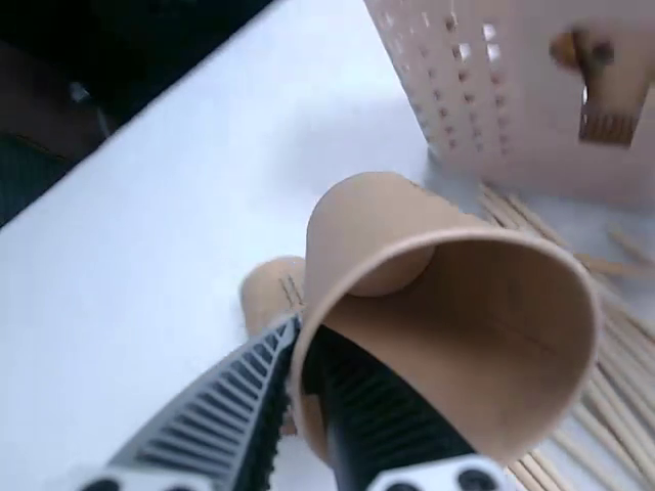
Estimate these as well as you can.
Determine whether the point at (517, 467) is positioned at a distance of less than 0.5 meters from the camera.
Yes
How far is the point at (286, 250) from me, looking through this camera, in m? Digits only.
0.338
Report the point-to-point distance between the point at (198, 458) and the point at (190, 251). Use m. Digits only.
0.310
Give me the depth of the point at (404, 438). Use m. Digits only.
0.087
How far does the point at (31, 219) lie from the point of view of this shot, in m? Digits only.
0.487
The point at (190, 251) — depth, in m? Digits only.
0.377
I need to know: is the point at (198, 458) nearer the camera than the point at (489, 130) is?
Yes
